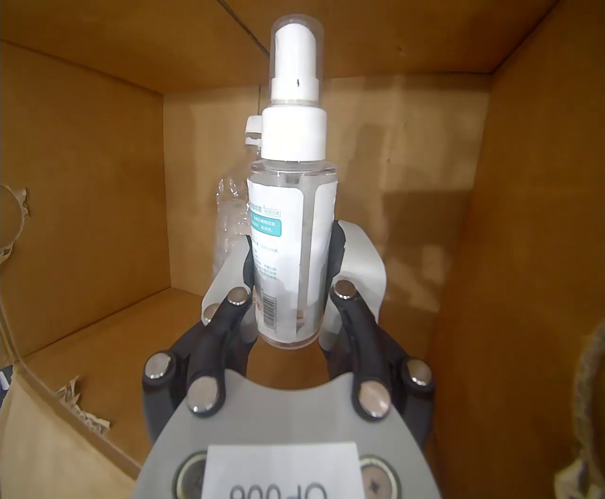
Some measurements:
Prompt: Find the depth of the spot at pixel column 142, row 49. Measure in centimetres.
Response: I'd say 14.4 cm.

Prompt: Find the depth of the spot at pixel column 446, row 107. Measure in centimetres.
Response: I'd say 14.7 cm.

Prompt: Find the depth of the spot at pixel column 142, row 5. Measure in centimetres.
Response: I'd say 10.1 cm.

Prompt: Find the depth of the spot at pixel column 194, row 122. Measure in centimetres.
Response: I'd say 21.6 cm.

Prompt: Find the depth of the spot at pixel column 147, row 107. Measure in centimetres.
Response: I'd say 21.3 cm.

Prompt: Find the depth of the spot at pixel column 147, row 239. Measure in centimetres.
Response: I'd say 24.0 cm.

